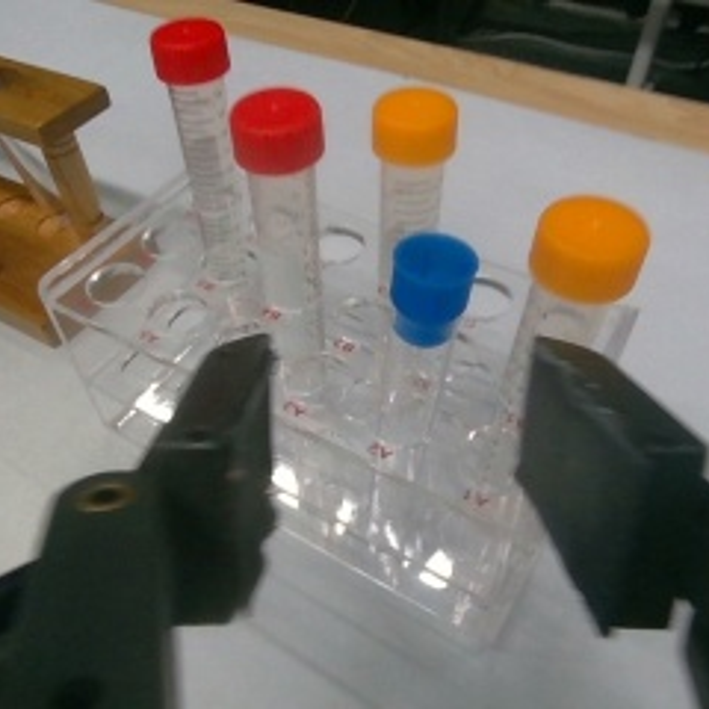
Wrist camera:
### In terms of width, is the blue cap at (435, 258) larger than 3.5 centimetres? Answer yes or no.
No.

### Considering only the image's vertical axis, to reach the blue cap at (435, 258), which way does the orange-capped tube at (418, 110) need to move?
Down.

